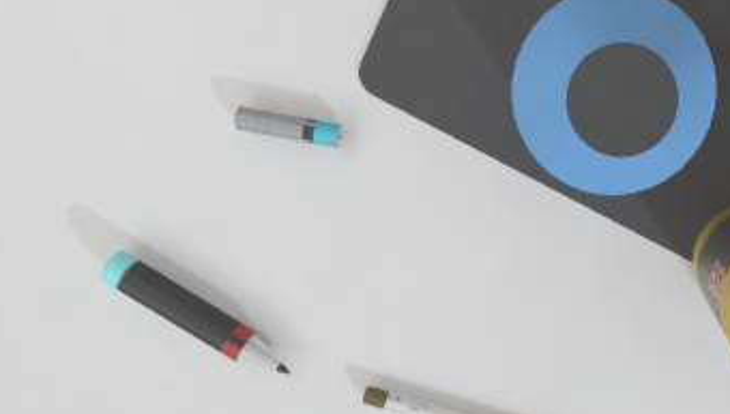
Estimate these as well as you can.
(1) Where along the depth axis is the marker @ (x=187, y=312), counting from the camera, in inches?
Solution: Approximately 16.2 inches
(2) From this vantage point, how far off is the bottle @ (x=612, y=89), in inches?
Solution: Approximately 8.9 inches
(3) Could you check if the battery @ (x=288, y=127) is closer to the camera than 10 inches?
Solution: No
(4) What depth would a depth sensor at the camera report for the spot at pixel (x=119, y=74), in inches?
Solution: Approximately 16.4 inches
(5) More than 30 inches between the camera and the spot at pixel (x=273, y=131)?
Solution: No
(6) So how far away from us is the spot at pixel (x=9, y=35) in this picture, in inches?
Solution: Approximately 16.7 inches
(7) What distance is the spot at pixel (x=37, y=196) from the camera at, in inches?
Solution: Approximately 17.1 inches
